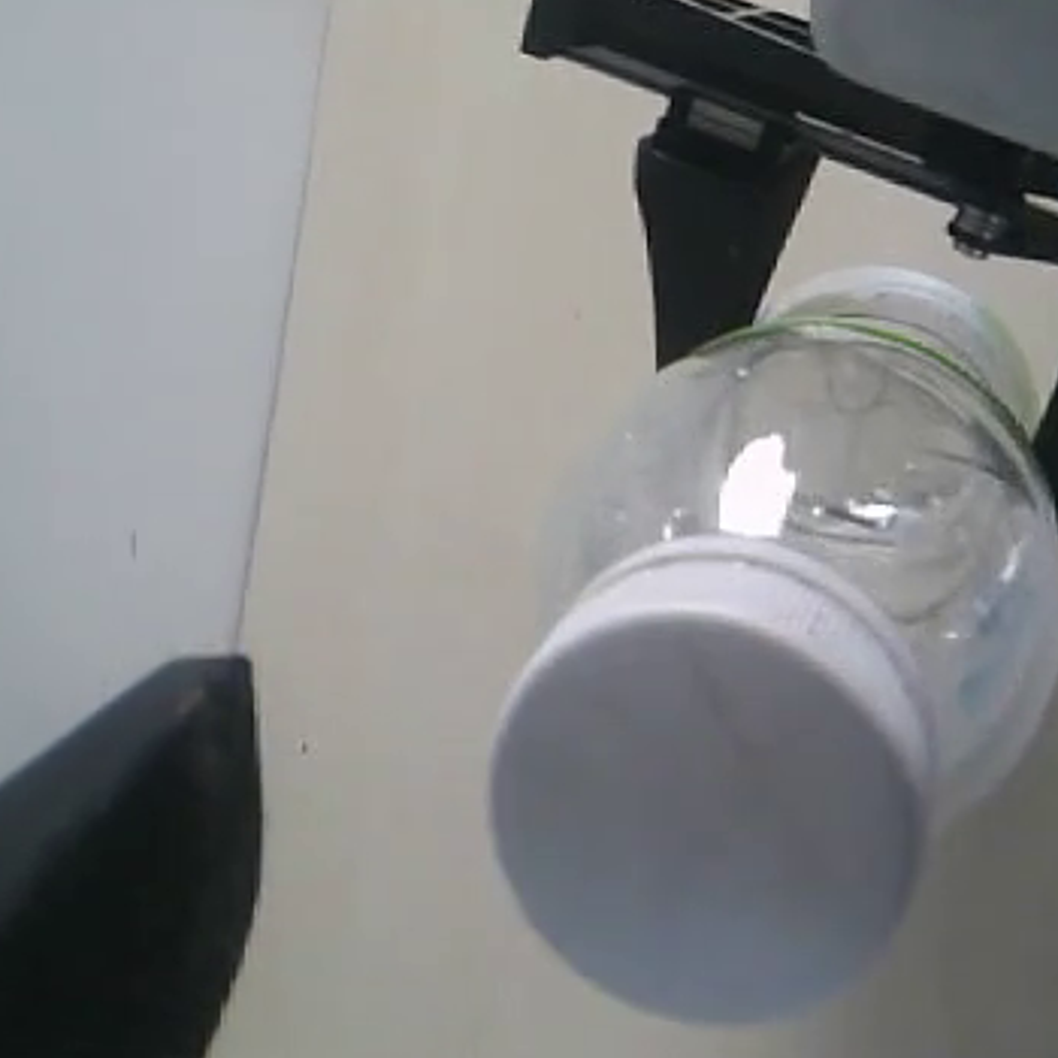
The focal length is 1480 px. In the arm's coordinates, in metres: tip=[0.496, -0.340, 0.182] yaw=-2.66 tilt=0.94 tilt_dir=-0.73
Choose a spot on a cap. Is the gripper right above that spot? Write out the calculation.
Cap: pixel (711, 823)
Going straight down, the gripper lands at: (695, 774)
Error right in the image ≈ 0.001 m
Error up in the image ≈ -0.004 m
Image right, in the arm's axes = (cos(yaw), sin(yaw)) = (cos(-2.66), sin(-2.66)) = (-0.886, -0.463)
Image up, in the arm's axes = (-sin(yaw), cos(yaw)) = (0.463, -0.886)
Move = error right × image right + error up × image up = 0.001 × (-0.886, -0.463) + (-0.004) × (0.463, -0.886) = (-0.003, 0.003) m
Target = tip + move = (0.496, -0.340) + (-0.003, 0.003) = (0.493, -0.337) m
Length of the move = √((-0.003)² + 0.003²) = 0.004 m
Lined up (within 0.02 m)? 0.004 < 0.02, so yes
